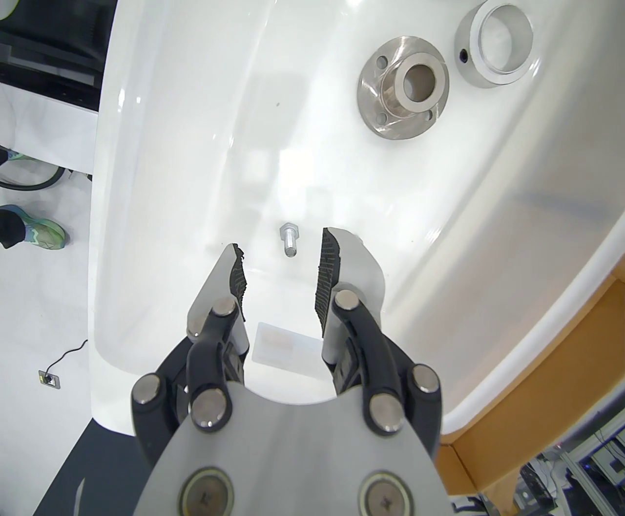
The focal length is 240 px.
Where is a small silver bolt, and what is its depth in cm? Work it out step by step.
Position in the image: (288, 240)
Edge pixels: (289, 222), (289, 257)
Span in the image = 257 - 222 = 35 px
Real span ≈ 2.6 cm
Distance = focal length × real span / span in the image = 240 × 2.6 / 35 = 17.8 cm
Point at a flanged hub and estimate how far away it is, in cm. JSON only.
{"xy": [404, 94], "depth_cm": 12.4}
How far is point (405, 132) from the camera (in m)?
0.143
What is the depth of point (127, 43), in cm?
12.4
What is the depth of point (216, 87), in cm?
13.7
